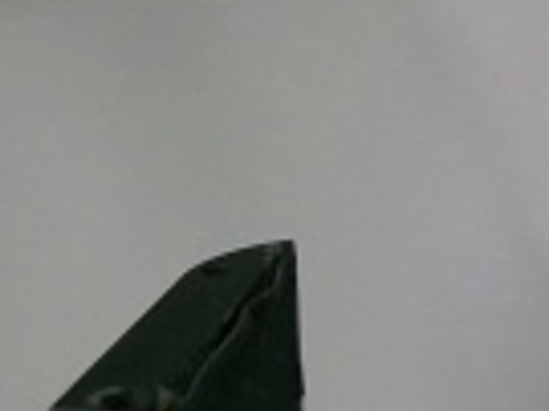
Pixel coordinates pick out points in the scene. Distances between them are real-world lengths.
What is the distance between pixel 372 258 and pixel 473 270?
0.026 meters

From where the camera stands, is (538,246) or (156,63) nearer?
(538,246)

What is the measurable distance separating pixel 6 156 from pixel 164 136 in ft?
0.175

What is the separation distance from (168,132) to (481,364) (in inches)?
4.98

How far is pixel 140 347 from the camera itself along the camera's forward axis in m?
0.082

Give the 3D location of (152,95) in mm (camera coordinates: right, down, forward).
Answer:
(-34, -33, 284)

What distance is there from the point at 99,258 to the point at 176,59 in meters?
0.073

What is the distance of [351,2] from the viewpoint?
274 millimetres

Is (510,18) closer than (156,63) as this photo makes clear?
Yes

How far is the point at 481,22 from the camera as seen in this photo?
9.61 inches

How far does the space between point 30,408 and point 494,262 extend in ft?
0.379

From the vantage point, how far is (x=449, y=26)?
9.81 inches

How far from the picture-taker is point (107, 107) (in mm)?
289

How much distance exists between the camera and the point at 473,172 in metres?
0.213

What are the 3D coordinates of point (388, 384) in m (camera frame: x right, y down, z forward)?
(0.025, 0.039, 0.190)

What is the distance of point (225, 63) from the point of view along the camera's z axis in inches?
11.00

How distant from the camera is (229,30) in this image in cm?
28.9

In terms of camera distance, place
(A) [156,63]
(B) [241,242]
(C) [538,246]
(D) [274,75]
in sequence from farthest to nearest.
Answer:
1. (A) [156,63]
2. (D) [274,75]
3. (B) [241,242]
4. (C) [538,246]

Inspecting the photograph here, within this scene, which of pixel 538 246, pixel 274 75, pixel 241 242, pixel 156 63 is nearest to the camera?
pixel 538 246

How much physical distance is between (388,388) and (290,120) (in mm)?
92

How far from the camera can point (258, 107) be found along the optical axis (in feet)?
0.859

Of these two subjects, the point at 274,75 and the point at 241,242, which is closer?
the point at 241,242

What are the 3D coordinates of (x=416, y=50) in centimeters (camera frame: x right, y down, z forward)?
(4.0, -4.3, 24.8)
